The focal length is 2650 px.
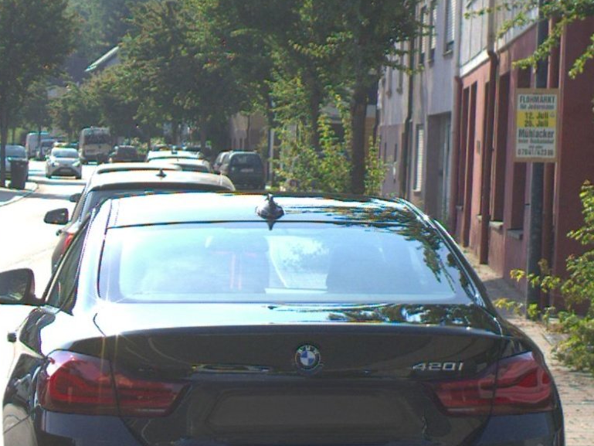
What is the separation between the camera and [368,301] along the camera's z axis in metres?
8.21

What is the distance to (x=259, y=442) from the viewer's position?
24.9 feet

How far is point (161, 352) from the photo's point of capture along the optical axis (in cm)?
750

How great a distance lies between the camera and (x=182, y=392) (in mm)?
7593

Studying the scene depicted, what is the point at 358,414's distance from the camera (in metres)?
7.60

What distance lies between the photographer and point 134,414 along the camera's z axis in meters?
7.56

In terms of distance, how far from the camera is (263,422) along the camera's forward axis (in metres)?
7.58

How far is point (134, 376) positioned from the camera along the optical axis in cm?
758

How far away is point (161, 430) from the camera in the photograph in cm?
752

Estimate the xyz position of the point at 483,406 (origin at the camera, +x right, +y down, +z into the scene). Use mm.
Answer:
(525, 516, 7561)
